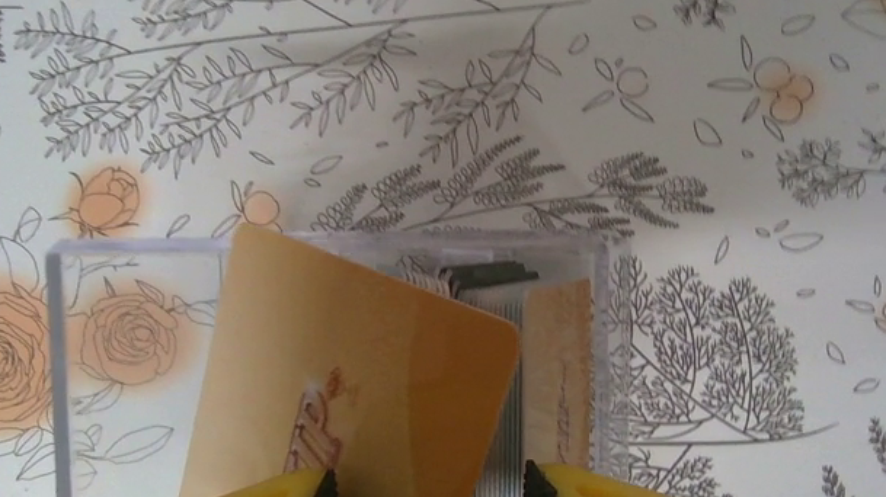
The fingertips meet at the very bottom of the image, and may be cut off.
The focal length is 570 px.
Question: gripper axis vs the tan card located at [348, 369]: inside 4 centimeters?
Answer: yes

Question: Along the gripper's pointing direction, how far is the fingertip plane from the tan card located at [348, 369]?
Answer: approximately 0.012 meters

